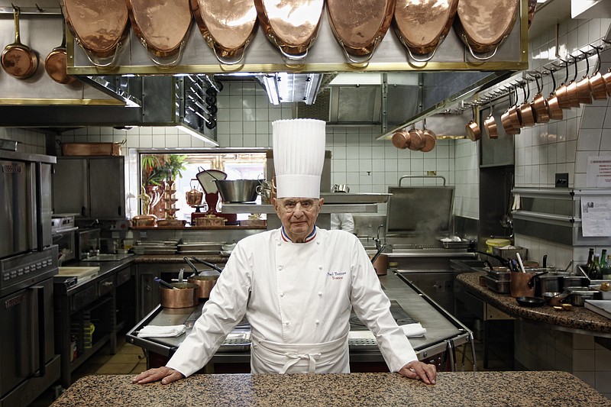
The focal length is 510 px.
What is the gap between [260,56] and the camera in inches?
81.9

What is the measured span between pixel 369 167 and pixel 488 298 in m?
3.40

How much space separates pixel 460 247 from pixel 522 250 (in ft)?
4.90

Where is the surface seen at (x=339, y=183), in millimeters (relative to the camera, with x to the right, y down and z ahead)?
(463, -271, 7000)

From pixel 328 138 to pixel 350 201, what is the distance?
3.68 meters

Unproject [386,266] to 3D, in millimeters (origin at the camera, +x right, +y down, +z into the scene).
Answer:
(697, 537, 4402)

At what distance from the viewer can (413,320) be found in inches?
115

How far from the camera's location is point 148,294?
6160mm

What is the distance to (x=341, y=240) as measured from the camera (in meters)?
2.36

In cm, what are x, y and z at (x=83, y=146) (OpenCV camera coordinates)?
(-277, -71, 641)

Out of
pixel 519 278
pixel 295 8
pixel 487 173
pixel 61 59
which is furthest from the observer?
pixel 487 173

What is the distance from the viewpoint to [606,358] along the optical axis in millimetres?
3773

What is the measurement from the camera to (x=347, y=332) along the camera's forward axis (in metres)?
2.29

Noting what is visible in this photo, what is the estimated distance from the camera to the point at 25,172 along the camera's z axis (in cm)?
399

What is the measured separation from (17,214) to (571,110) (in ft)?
14.0

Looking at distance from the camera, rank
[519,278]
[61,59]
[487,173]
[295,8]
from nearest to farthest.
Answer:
1. [295,8]
2. [61,59]
3. [519,278]
4. [487,173]

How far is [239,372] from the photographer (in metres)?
2.68

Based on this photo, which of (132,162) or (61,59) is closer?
(61,59)

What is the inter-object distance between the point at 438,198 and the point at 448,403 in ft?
18.5

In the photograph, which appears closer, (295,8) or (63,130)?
(295,8)

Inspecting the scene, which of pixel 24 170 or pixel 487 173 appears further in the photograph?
pixel 487 173

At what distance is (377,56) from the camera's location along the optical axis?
208 centimetres

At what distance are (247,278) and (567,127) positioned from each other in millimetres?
3073
